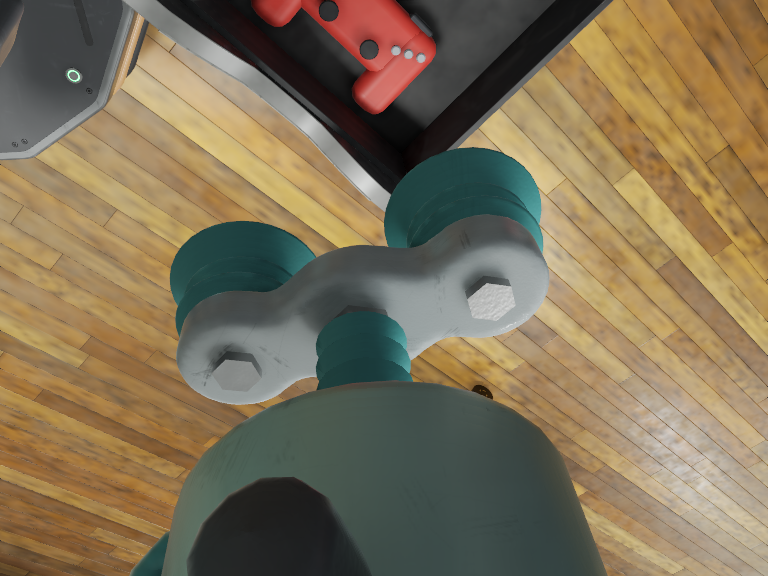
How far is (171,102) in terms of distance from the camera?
3.807 ft

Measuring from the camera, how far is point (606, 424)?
72.21 inches

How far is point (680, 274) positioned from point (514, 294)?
157.0 centimetres

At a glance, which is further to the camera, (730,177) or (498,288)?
(730,177)

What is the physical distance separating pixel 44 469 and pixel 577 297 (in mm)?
1499

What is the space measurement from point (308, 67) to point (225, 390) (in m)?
0.486

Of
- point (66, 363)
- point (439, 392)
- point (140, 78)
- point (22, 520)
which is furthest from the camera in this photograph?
point (22, 520)

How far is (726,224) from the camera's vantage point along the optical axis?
144.2cm

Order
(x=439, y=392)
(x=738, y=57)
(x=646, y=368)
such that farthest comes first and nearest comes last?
(x=646, y=368) > (x=738, y=57) > (x=439, y=392)

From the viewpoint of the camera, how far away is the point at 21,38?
83.8cm

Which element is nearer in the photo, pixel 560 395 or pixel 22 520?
pixel 560 395

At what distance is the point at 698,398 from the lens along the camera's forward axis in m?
1.802

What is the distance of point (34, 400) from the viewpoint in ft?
5.159

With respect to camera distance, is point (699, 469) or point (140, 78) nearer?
point (140, 78)

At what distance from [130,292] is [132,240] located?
14.1 cm

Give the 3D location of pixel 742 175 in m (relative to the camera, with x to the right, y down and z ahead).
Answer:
(0.781, -0.245, 1.367)

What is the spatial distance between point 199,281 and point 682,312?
5.489 feet

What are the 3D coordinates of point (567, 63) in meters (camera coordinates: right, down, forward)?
(0.346, -0.424, 1.184)

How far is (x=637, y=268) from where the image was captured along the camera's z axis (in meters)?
1.496

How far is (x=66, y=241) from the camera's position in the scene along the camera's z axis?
4.308 feet

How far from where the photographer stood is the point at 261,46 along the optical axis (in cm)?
50.3

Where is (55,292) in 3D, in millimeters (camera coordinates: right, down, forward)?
(-726, 10, 1386)

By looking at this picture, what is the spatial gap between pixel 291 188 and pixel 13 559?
1.585 meters
